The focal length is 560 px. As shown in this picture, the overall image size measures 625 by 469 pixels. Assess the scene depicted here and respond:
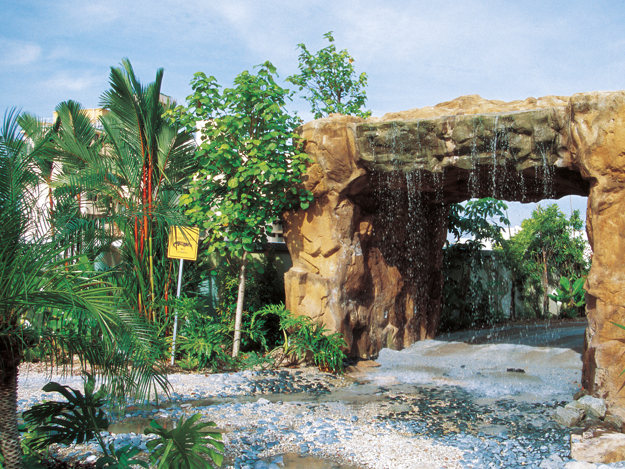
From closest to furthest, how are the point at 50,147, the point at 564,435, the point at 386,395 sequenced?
the point at 564,435 → the point at 386,395 → the point at 50,147

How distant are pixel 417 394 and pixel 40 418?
4446mm

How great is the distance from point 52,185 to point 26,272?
4.07 ft

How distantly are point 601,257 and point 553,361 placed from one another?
9.57 ft

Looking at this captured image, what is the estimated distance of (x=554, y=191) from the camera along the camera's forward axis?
25.8 ft

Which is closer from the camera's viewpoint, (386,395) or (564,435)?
(564,435)

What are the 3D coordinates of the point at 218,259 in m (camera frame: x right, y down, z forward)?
(-1.47, 0.39, 9.05)

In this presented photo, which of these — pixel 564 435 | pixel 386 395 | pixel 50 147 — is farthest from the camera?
pixel 50 147

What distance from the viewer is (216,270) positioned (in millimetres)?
8527

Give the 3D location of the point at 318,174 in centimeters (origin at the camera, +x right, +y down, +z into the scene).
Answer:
(10, -84, 802)

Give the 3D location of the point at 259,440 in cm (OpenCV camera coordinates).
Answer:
(-44, 174, 478)

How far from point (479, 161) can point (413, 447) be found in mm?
3752

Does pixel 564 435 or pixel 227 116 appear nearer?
pixel 564 435

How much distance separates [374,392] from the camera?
6697 mm

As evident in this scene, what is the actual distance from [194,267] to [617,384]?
5.92 m

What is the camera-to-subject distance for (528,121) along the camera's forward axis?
637 cm

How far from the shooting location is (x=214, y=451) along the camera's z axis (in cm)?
292

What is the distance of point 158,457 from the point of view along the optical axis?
9.25ft

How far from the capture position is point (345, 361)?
8.20m

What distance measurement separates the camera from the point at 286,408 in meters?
5.76

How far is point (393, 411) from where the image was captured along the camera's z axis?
19.0 ft

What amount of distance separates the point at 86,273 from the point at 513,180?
6.23m

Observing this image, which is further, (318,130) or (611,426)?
(318,130)
